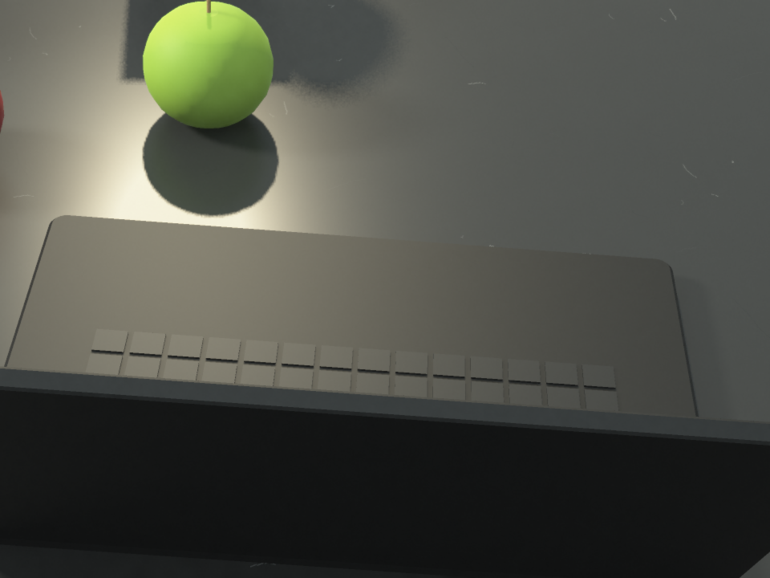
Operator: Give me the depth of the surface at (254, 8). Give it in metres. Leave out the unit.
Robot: 1.112
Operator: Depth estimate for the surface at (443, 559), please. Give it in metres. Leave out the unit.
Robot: 0.706
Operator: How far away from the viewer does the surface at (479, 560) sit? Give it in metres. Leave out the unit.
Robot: 0.704
